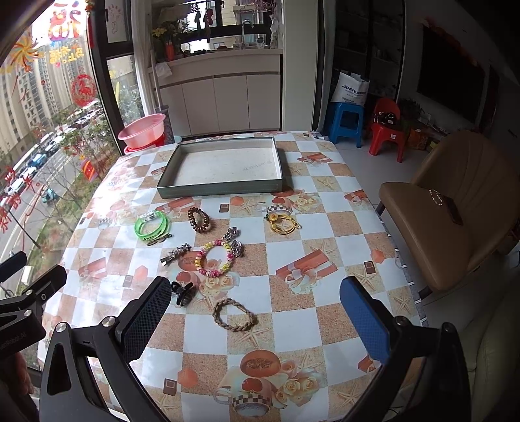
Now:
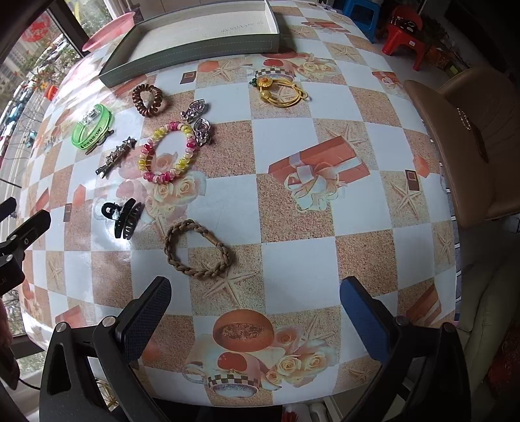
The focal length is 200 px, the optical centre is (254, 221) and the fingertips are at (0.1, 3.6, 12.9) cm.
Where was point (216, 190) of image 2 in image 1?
[246, 283]
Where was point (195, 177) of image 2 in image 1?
[233, 275]
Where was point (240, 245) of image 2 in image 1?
[260, 313]
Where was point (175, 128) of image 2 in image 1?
[219, 244]
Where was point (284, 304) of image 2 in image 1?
[286, 346]
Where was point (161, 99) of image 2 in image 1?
[208, 222]
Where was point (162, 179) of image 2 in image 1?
[211, 274]
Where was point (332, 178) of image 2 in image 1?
[313, 275]
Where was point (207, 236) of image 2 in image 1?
[240, 307]
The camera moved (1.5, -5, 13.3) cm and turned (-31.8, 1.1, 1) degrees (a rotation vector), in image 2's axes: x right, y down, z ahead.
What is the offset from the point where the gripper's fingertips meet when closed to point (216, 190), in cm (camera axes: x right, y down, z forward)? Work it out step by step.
Match in image 1: (246, 283)
Lens distortion: small
Without the rotation = (246, 283) rotated by (31.8, -1.1, -1) degrees = (242, 169)
Shift in x = 242 - 216 = 26 px
Pixels from centre = 242 - 254 = -12 px
Depth = (focal length * move right - pixels from centre * move ahead) / shift = (200 * 1.5 - (-12) * 13.3) / 26 = (300 - (-159.6)) / 26 = 459.6 / 26 = 17.7 cm
Right of the camera ≈ -3.4 cm
Down from the camera ≈ -2.9 cm
From the fingertips = (right, down, depth) - fingertips = (-3.4, -2.9, 17.7) - (0.1, 3.6, 12.9) = (-3.5, -6.5, 4.8) cm
Would the fingertips close on that exact spot? no
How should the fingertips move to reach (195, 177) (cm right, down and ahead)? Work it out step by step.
Match in image 1: (233, 275)
Lens distortion: small
Without the rotation = (233, 275) rotated by (31.8, -1.1, -1) degrees = (229, 161)
Shift in x = 229 - 195 = 34 px
Pixels from centre = 229 - 254 = -25 px
Depth = (focal length * move right - pixels from centre * move ahead) / shift = (200 * 1.5 - (-25) * 13.3) / 34 = (300 - (-332.5)) / 34 = 632.5 / 34 = 18.6 cm
Right of the camera ≈ -5.7 cm
Down from the camera ≈ -4.4 cm
From the fingertips = (right, down, depth) - fingertips = (-5.7, -4.4, 18.6) - (0.1, 3.6, 12.9) = (-5.8, -8.0, 5.7) cm
Would the fingertips close on that exact spot? no
